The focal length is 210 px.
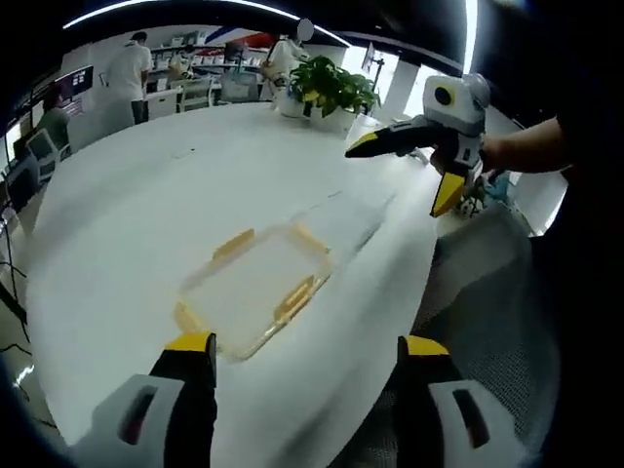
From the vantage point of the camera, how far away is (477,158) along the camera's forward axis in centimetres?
15.2

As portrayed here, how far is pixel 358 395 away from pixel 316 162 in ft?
1.647

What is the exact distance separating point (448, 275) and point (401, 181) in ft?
1.134

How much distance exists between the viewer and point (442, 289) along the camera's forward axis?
310mm

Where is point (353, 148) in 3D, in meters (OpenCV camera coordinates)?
(0.054, -0.114, 0.234)

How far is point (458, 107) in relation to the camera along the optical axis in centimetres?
14.8

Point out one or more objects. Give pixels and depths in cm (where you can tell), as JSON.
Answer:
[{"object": "grey mesh chair", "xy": [487, 292]}, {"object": "potted plant", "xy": [330, 89], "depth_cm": 64.8}, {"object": "clear lid", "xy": [341, 222]}, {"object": "clear plastic container", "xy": [255, 290]}, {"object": "white table", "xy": [146, 195], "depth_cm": 28.9}]

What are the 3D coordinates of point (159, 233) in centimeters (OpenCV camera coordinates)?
(-21.8, -1.1, 24.2)

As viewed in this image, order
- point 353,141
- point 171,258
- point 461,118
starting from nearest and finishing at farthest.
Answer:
point 461,118
point 171,258
point 353,141

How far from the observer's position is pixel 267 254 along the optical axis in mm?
262

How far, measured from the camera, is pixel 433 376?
61 millimetres

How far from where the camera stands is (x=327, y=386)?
16.3 cm

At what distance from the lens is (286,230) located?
302mm

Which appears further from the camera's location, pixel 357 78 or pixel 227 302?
pixel 357 78

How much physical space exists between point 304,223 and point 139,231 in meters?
0.264

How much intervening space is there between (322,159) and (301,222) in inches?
11.48

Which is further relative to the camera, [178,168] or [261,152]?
[261,152]

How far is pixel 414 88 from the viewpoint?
4171 mm
